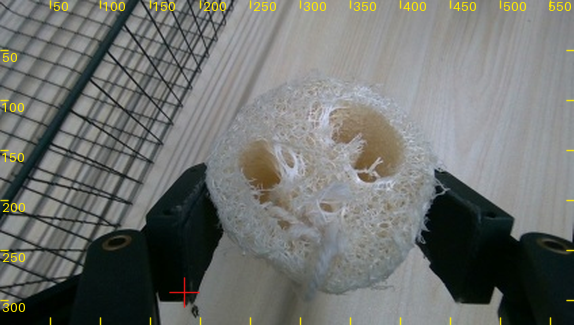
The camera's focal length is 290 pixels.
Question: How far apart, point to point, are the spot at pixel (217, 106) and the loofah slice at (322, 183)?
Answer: 140mm

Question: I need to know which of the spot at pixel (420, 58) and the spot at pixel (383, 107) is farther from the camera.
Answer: the spot at pixel (420, 58)

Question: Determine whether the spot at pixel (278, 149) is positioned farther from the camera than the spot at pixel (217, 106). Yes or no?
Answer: no

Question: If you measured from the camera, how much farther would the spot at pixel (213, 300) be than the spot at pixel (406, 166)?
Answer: 93mm

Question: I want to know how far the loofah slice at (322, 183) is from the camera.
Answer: 64mm

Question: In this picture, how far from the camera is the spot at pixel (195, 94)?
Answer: 190mm

